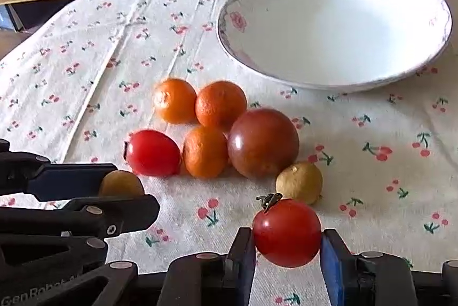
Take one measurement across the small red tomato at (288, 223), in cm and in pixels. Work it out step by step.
Actual span: about 2.6 cm
Opposite edges: (279, 265), (294, 198)
Apparent span = sqrt((294 - 279)^2 + (265 - 198)^2) = 69 px
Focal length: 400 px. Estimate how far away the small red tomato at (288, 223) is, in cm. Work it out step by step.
Depth = focal length * actual span / apparent span = 400 * 2.6 / 69 = 15.1 cm
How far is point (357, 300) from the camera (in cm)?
9.6
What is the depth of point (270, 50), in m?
0.310
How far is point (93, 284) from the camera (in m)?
0.077
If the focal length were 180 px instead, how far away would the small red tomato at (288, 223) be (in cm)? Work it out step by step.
Depth = focal length * actual span / apparent span = 180 * 2.6 / 69 = 6.8 cm
